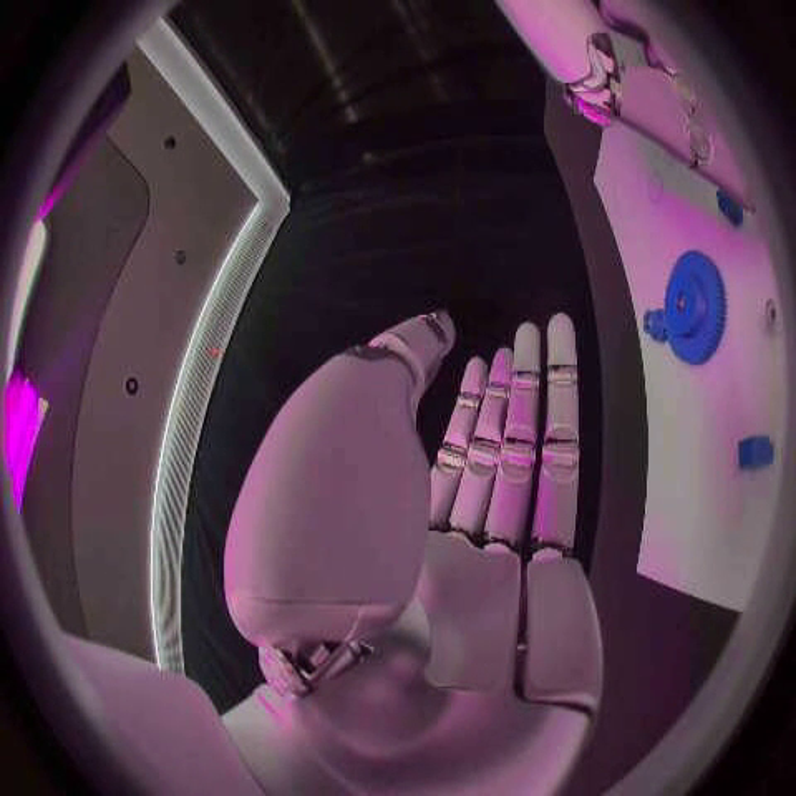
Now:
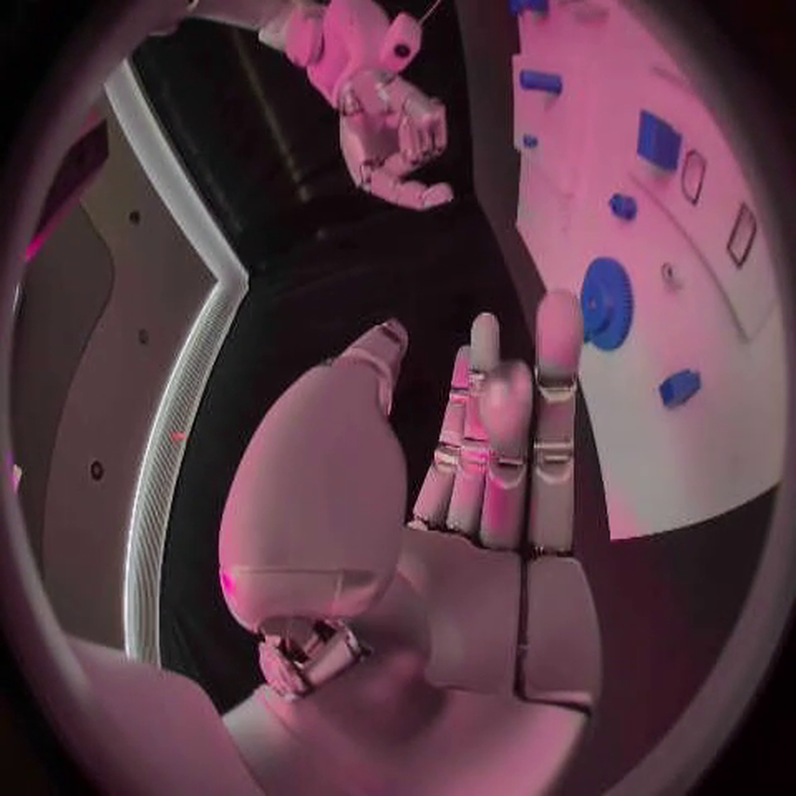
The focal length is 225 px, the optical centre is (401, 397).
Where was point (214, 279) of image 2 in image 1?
[255, 199]
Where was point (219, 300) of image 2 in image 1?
[259, 219]
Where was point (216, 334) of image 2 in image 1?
[255, 254]
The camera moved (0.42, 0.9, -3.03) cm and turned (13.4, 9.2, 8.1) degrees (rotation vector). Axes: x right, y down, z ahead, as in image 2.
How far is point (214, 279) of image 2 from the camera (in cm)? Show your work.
Same point in image 1: (255, 199)
Lens distortion: too large to triangulate
Depth ≈ 112.5 cm
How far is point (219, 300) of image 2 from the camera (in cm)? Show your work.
Same point in image 1: (259, 219)
Lens distortion: too large to triangulate
Depth ≈ 112.9 cm
